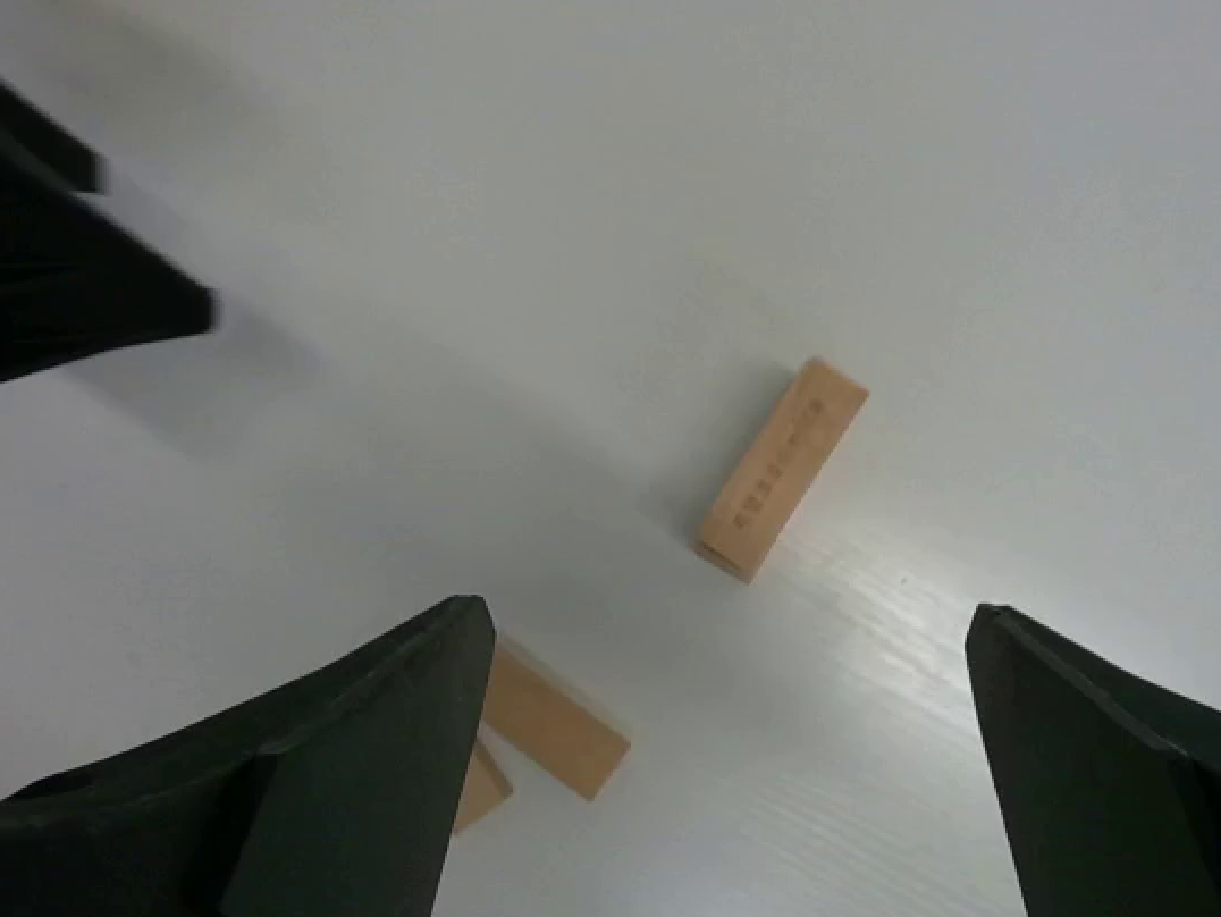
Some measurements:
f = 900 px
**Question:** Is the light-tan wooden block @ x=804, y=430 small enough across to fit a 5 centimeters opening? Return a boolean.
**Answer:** True

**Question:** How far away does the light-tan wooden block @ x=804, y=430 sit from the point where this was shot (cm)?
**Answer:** 30.7 centimeters, roughly.

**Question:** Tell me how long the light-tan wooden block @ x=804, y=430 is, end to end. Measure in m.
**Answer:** Somewhere around 0.077 meters.

